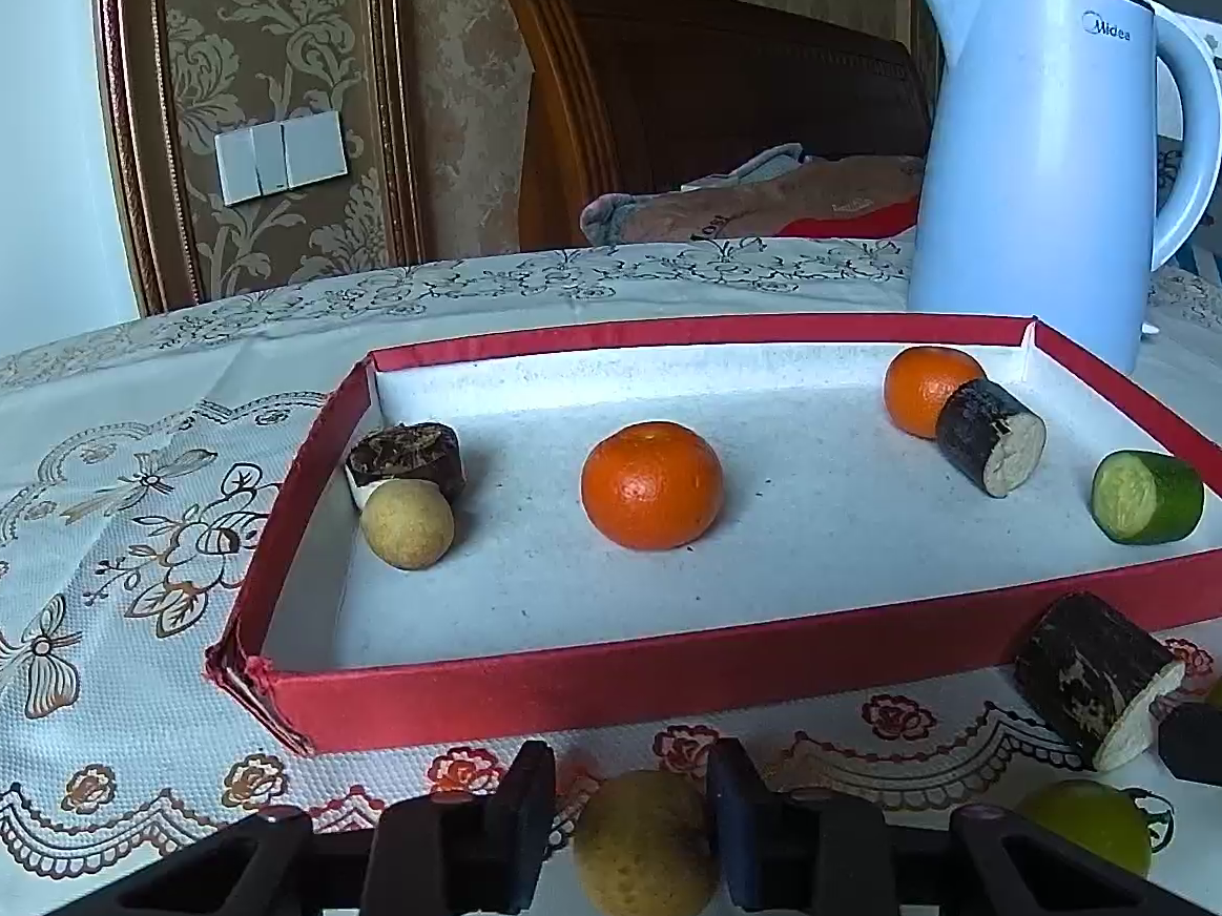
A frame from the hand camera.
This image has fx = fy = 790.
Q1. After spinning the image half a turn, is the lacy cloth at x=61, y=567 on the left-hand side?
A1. No.

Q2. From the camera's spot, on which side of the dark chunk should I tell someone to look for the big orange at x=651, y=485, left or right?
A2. Right.

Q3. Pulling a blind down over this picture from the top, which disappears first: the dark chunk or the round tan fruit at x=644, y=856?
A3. The dark chunk.

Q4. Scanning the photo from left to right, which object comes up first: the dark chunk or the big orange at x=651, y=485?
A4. The dark chunk.

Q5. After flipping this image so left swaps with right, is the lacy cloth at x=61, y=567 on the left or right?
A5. Right.

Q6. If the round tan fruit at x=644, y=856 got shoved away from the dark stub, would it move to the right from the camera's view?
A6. No.

